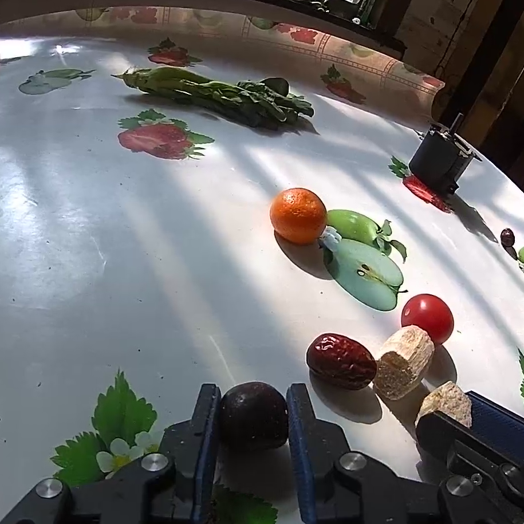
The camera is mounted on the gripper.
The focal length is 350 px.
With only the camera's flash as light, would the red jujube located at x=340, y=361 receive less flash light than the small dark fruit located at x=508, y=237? no
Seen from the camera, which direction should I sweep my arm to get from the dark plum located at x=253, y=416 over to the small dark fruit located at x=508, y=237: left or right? right
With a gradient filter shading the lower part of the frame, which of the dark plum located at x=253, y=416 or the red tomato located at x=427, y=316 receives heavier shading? the dark plum
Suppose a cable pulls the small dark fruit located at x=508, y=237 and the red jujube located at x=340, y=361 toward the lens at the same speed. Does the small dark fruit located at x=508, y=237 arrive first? no
